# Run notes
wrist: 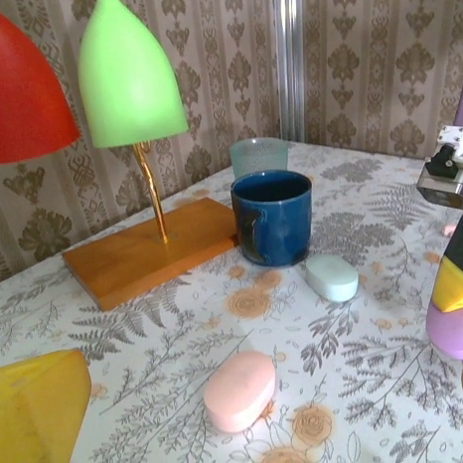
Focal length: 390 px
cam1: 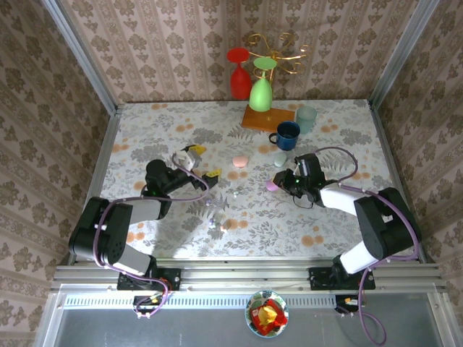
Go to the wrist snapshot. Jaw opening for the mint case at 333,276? ~5.1 centimetres
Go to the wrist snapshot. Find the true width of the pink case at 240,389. ~5.9 centimetres
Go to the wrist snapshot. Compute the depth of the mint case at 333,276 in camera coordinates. ~37.4 centimetres
